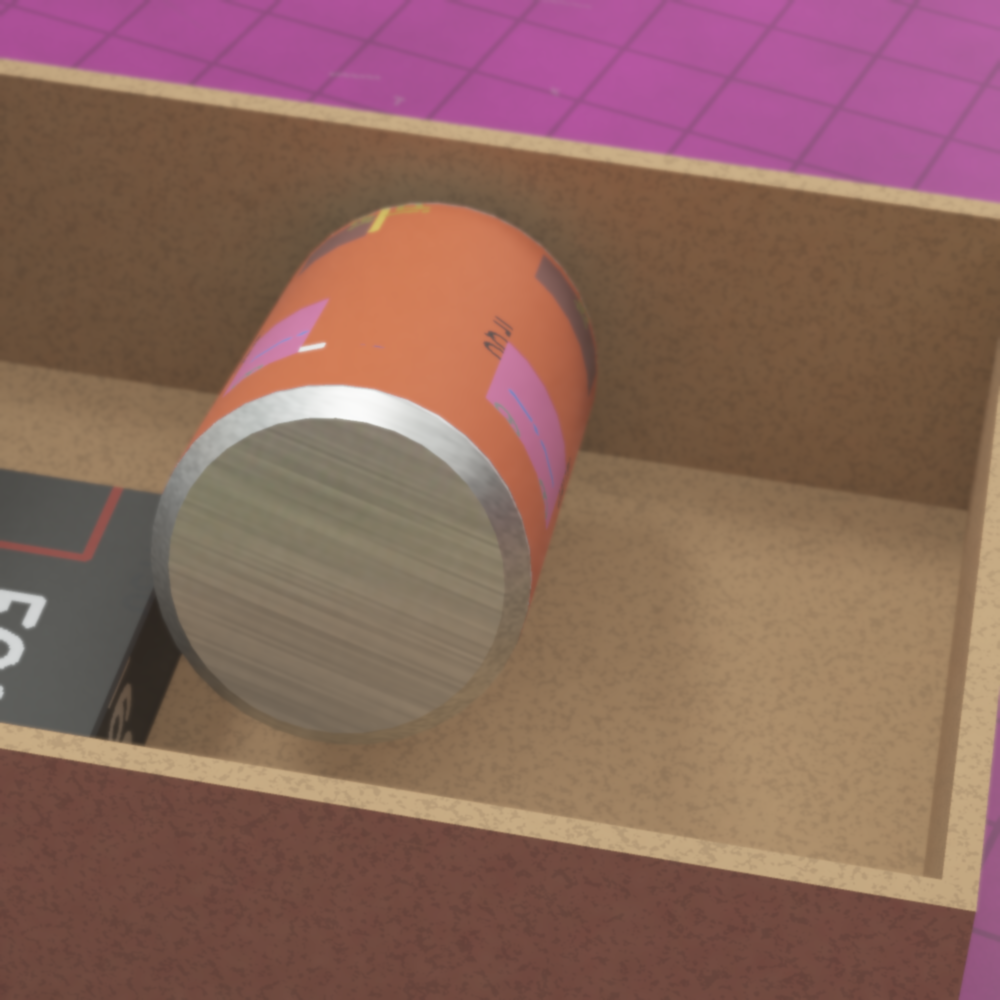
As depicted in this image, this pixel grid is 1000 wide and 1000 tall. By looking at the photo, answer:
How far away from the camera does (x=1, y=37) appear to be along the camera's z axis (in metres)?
0.85

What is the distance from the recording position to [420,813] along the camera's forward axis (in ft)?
1.74

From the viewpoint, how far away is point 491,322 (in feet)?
2.07

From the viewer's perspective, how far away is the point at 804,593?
0.69 meters

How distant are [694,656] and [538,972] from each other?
0.14 meters

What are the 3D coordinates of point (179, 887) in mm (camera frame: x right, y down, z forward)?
(-51, 62, 549)

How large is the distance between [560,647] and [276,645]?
9.8 centimetres

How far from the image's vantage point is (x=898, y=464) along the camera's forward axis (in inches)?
28.10

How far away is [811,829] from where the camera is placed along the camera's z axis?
2.095 feet

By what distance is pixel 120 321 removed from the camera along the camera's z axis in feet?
2.39

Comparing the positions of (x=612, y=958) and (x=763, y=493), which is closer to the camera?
(x=612, y=958)

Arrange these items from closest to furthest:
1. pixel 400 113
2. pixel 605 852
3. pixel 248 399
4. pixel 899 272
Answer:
pixel 605 852 < pixel 248 399 < pixel 899 272 < pixel 400 113

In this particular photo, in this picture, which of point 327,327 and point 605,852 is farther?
point 327,327

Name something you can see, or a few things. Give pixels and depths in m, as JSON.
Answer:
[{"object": "can", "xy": [380, 478], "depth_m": 0.578}]

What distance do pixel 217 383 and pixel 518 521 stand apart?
0.17 meters

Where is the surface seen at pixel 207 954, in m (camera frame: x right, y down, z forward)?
(-0.047, 0.073, 0.557)

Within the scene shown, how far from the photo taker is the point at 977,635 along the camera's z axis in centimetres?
57.3

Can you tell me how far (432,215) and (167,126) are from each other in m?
0.06
